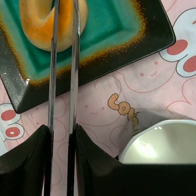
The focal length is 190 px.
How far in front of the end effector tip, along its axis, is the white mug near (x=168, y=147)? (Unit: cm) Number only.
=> 2.9
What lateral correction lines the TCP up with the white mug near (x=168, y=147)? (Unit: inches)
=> right by 4.9
